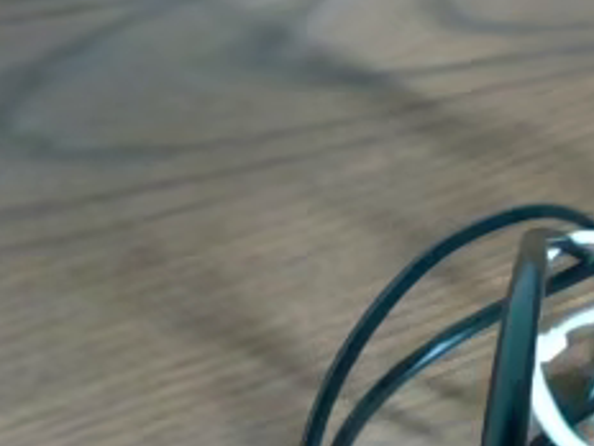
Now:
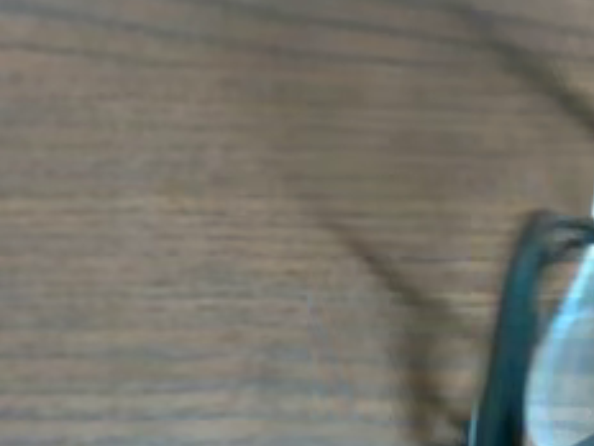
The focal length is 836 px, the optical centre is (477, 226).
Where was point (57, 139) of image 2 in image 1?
out of view
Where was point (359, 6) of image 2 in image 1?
[129, 171]
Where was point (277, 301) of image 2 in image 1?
out of view
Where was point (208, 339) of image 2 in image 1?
out of view
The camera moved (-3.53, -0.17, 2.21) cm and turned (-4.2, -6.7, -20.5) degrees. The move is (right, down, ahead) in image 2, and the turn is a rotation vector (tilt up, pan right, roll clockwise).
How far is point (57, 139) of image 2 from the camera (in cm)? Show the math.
Same point in image 1: out of view, so can't triangulate
Depth by eye ~ 30.0 cm
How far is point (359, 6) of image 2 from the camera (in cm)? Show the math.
Same point in image 1: (129, 171)
Lens distortion: small
Corrected for the turn = (129, 171) rotated by (4.2, 6.7, 20.5) degrees = (284, 15)
Parallax in x = 284 - 359 = -75 px
Pixels from centre = 284 - 477 = -193 px
Depth = (focal length * move right - pixels from centre * move ahead) / parallax = (836 * (-3.53) - (-193) * 2.21) / (-75) = (-2951.08 - (-426.53)) / (-75) = -2524.55 / (-75) = 33.7 cm
